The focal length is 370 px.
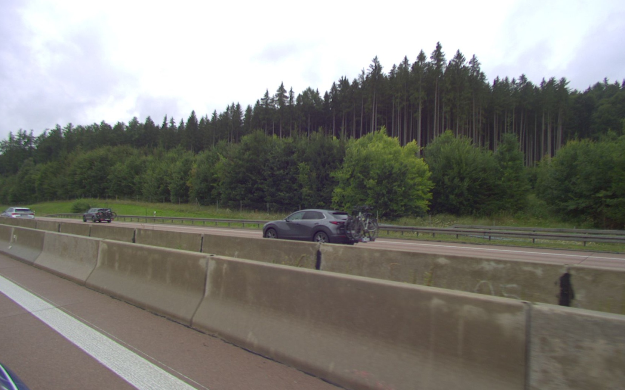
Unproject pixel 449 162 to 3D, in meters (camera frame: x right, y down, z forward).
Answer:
(15.50, -3.61, 42.67)

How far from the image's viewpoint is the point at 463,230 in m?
20.2

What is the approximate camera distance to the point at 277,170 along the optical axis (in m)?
50.2

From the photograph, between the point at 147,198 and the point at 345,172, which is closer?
the point at 345,172

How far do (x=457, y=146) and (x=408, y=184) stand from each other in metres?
8.43

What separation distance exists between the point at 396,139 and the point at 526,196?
52.9ft

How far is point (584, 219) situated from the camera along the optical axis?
116 feet

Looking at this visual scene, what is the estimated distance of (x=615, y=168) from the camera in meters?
31.9

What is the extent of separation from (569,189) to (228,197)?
41.5 metres

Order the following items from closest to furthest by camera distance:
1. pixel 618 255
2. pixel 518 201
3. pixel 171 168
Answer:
pixel 618 255
pixel 518 201
pixel 171 168

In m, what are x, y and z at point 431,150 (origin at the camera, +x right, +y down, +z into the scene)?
(14.69, -5.31, 46.55)

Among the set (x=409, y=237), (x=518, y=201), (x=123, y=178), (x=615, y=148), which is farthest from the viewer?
(x=123, y=178)

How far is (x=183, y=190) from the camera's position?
67.1 meters

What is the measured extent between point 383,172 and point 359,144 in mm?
9312

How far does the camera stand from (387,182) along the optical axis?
3891cm

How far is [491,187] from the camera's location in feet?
138

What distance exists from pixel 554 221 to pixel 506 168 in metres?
7.21

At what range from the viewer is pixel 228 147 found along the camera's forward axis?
6204 cm

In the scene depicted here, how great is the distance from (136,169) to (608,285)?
281 feet

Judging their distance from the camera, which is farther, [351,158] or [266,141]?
[266,141]

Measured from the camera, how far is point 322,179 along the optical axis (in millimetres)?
46399

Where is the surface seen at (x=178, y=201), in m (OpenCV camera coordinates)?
(-23.53, 1.14, 64.89)

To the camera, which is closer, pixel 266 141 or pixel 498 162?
pixel 498 162
